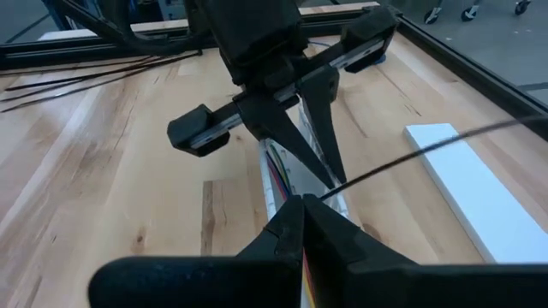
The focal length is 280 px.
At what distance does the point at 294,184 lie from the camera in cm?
22.2

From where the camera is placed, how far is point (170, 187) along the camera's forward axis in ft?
0.875

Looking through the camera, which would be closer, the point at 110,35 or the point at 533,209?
the point at 533,209

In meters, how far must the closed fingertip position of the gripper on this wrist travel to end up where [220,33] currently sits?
0.112

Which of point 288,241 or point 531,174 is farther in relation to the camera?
point 531,174

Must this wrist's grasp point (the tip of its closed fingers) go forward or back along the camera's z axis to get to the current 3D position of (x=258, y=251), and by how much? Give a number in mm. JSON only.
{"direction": "back", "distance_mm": 48}

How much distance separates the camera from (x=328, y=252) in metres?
0.071

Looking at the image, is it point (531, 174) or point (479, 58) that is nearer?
point (531, 174)

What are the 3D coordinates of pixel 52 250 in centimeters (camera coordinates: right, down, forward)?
(-18.1, 7.8, 22.2)

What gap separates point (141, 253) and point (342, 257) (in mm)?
206

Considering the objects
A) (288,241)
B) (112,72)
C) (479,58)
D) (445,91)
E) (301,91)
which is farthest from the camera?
(479,58)

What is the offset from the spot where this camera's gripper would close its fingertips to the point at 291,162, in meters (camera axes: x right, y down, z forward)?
(0.002, -0.012, 0.114)

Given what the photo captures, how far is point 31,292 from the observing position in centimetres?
19.9

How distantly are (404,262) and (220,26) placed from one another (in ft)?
0.501

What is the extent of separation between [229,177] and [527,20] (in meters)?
3.647

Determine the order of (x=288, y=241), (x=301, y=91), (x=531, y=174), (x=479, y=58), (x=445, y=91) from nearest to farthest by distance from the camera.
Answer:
(x=288, y=241) < (x=301, y=91) < (x=531, y=174) < (x=445, y=91) < (x=479, y=58)

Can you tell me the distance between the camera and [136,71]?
45.2 centimetres

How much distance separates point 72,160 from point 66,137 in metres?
0.051

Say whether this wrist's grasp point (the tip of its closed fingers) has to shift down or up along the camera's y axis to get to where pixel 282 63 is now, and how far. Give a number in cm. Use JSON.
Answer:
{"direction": "up", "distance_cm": 8.5}

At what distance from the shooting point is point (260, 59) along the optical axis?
19.1 cm

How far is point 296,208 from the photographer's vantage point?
0.089 metres

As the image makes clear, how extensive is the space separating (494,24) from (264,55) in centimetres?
340.9

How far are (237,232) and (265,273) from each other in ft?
0.663

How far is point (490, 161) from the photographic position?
27.4cm

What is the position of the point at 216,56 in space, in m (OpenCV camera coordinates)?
(-0.102, -0.169, 0.477)

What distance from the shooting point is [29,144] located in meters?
0.324

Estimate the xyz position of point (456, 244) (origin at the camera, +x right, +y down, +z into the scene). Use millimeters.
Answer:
(140, 69, 211)
